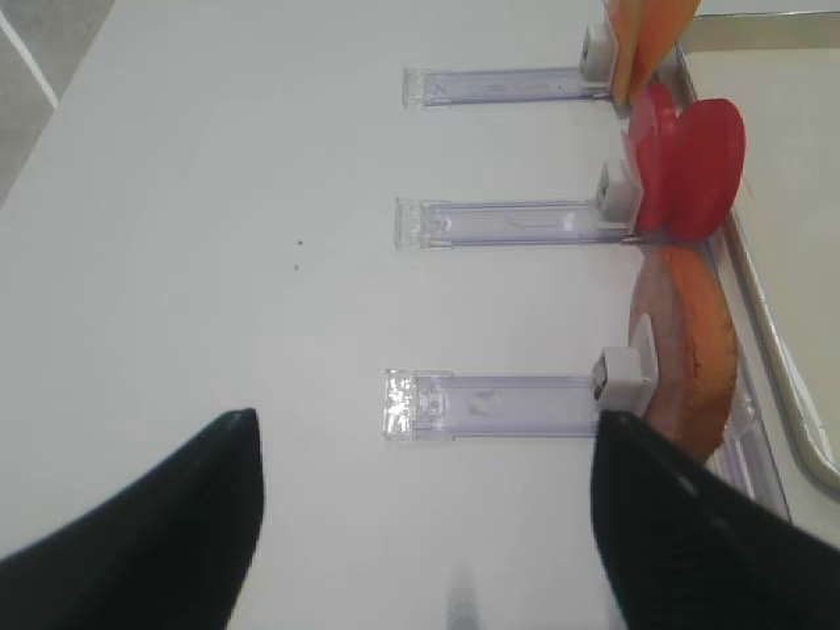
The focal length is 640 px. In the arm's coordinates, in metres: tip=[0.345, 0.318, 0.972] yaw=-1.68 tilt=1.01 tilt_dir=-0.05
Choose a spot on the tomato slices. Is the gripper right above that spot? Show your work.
Tomato slices: pixel (688, 164)
Going straight down, the gripper lands at: (467, 622)
Offset right in the image ≈ 0.131 m
Offset up in the image ≈ 0.205 m
Image right, in the arm's axes = (cos(yaw), sin(yaw)) = (cos(-1.68), sin(-1.68)) = (-0.109, -0.994)
Image up, in the arm's axes = (-sin(yaw), cos(yaw)) = (0.994, -0.109)
Move = offset right * image right + offset up * image up = 0.131 * (-0.109, -0.994) + 0.205 * (0.994, -0.109) = (0.189, -0.153) m
Goal = tip + move = (0.345, 0.318) + (0.189, -0.153) = (0.534, 0.165) m
Length of the move = sqrt(0.189^2 + (-0.153)^2) = 0.243 m
Lined up (within 0.02 m)? 0.243 >= 0.02, so no
